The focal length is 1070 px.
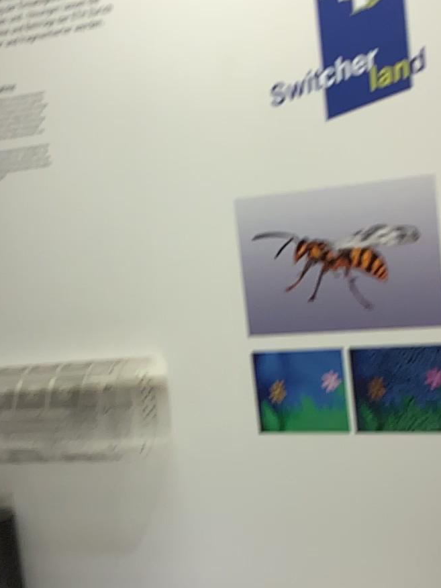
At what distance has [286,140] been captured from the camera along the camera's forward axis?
746 mm

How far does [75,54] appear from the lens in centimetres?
106

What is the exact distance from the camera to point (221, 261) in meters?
0.90

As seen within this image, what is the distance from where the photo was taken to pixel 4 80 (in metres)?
1.20

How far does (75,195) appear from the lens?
112cm

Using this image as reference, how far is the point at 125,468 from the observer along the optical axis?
109 cm

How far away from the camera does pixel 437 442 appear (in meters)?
0.75

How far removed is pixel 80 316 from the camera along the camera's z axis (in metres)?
1.14

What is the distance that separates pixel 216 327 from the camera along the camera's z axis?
0.95m
